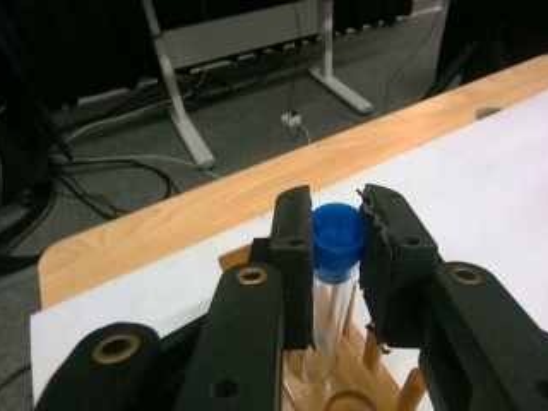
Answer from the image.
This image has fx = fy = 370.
What's the distance from my viewpoint to the blue-capped test tube located at 334,257?
Answer:
9.2 cm
Give me the range from the camera to the surface at 490,79.
Answer:
54.3 cm
How far off is the surface at 406,297 from whoever took this picture?
Answer:
7.5 cm
